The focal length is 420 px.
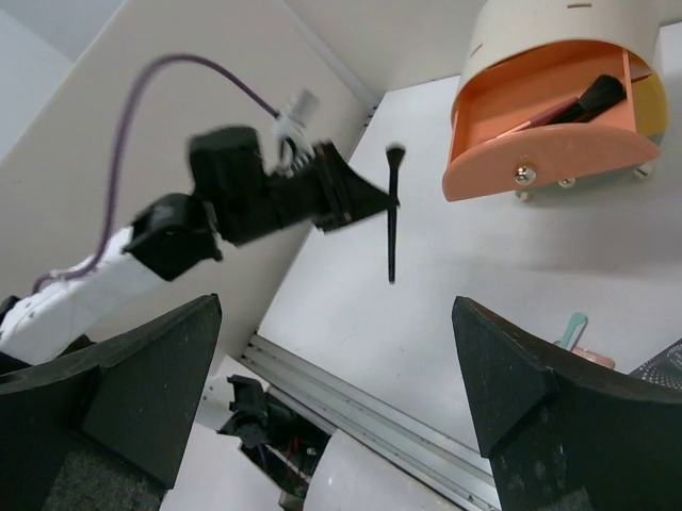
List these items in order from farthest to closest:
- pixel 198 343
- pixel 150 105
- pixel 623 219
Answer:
pixel 150 105, pixel 623 219, pixel 198 343

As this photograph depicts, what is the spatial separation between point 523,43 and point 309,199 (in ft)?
0.915

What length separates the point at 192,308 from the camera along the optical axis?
0.127 meters

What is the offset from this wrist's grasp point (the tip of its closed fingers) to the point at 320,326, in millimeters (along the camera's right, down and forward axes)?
(-52, 123, 658)

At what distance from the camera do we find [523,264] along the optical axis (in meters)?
0.595

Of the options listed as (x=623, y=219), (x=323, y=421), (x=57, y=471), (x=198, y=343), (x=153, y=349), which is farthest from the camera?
(x=323, y=421)

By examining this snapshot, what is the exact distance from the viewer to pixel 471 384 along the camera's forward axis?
0.126 m

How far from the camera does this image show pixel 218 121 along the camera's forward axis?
0.890m

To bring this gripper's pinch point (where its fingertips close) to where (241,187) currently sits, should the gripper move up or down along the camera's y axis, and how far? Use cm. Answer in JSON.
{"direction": "up", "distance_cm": 8.0}

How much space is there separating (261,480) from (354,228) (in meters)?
0.503

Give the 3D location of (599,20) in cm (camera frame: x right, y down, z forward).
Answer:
(24.8, -23.2, 41.2)

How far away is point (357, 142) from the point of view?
3.624ft

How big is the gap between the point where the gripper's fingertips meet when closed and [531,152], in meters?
0.325

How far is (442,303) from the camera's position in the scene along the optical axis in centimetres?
65.2

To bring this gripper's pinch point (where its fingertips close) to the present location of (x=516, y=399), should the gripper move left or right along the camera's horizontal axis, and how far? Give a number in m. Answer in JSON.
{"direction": "right", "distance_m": 0.043}

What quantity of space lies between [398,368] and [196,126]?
0.628 meters

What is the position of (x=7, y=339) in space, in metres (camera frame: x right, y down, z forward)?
(-0.347, 0.088, 0.418)

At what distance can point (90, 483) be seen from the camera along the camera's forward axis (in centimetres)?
7.8

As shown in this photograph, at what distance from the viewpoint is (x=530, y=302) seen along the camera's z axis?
56.1 centimetres

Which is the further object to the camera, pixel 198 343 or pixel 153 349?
pixel 198 343

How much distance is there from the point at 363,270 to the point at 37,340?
1.696ft

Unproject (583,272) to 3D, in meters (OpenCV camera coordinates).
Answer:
(0.300, 0.025, 0.535)

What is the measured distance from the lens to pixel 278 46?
961mm

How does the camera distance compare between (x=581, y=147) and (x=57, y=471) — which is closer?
(x=57, y=471)

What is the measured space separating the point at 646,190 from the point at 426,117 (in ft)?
1.601

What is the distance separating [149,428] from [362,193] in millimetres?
389

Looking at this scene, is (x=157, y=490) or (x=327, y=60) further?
(x=327, y=60)
